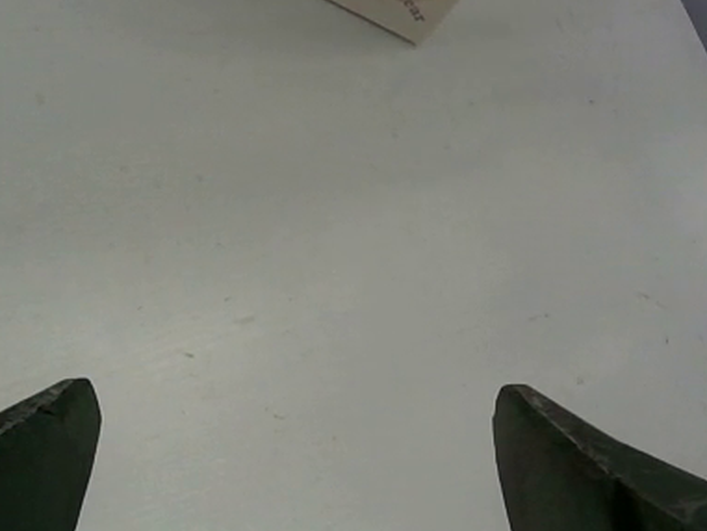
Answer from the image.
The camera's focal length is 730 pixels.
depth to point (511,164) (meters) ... 0.524
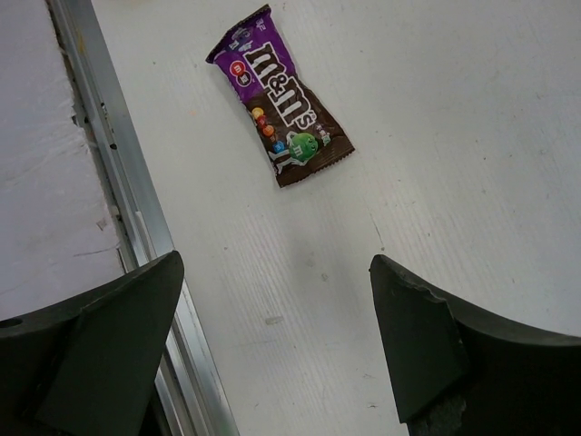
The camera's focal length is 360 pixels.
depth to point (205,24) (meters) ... 0.295
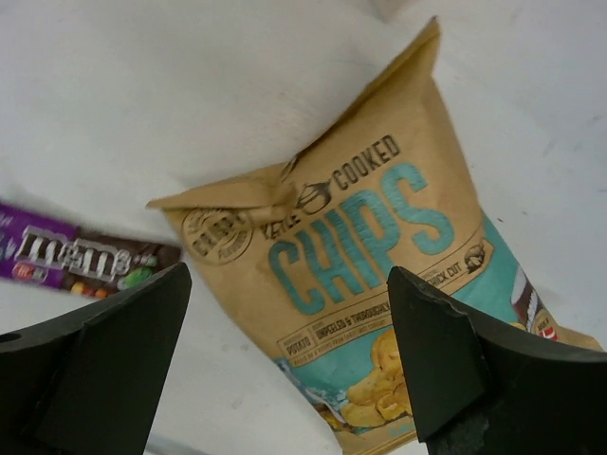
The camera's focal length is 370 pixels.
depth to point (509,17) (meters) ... 0.272
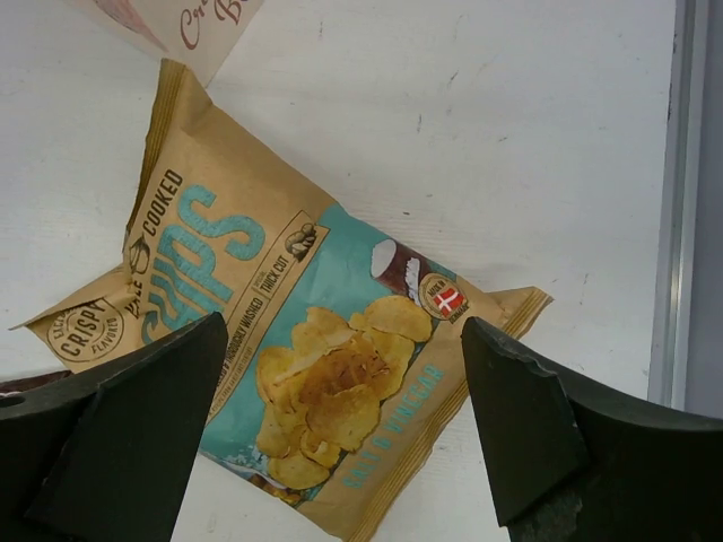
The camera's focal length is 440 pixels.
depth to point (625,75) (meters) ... 0.332
